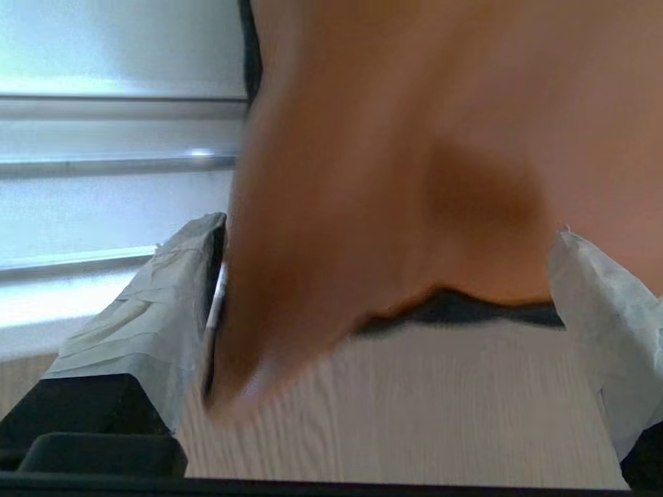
Question: Estimate, in the real 3D scene, the distance from the spot at pixel x=525, y=355 to the silver track seen at x=64, y=166. A rough figure will do. Write numbers in words.
Answer: thirty-four centimetres

Question: How far away does the silver track seen at x=64, y=166 sit from the point where this was shot? A rough figure will do. Write numbers in words.
Answer: nineteen centimetres

Question: Would the spot at pixel x=34, y=177 be more than 29 centimetres from the camera in this shot?
Answer: nope

Question: I'd like to know the distance between the spot at pixel x=137, y=166 and the spot at pixel x=97, y=108. A rough figure will do. Write numbers in words.
Answer: three centimetres

Question: How far into the scene is the spot at pixel x=137, y=166, counting from the camera? A rough figure will do. Write numbers in words.
Answer: twenty centimetres

Question: Not the pixel distance, the real one: how far is the spot at pixel x=496, y=415 from the spot at pixel x=47, y=325? A rough figure will do. Write numbers in words.
Answer: thirty-one centimetres

Question: Give me the depth of the spot at pixel x=525, y=355. A rough figure will do. Write numbers in words.
Answer: thirty-six centimetres

